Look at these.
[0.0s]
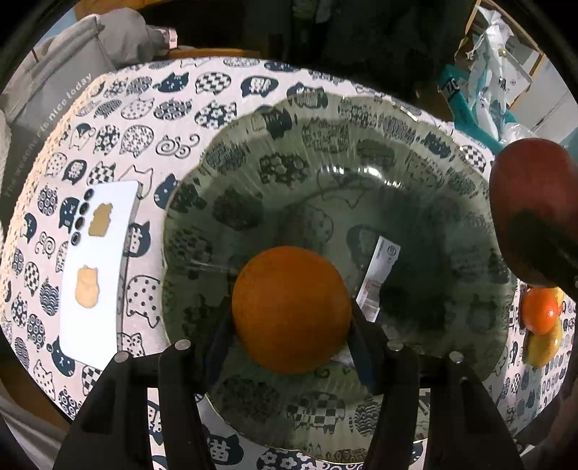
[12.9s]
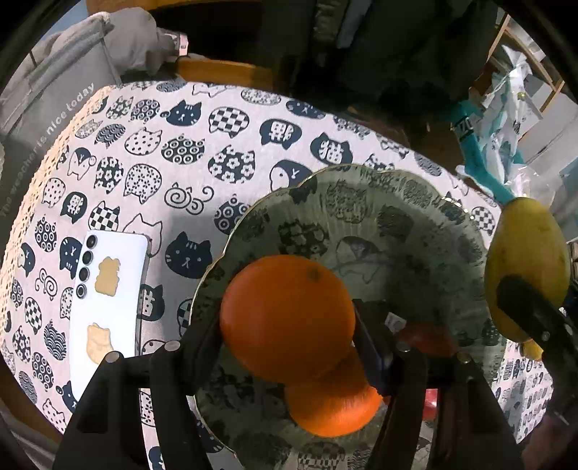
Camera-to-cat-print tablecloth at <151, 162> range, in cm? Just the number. 16.8
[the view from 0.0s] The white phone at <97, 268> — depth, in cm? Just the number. 12.6
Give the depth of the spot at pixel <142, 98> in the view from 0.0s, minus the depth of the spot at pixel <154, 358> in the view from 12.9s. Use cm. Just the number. 10.8
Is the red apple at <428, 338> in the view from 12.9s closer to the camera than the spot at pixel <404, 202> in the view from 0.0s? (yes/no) yes
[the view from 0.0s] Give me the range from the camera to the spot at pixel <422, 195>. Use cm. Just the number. 17.2
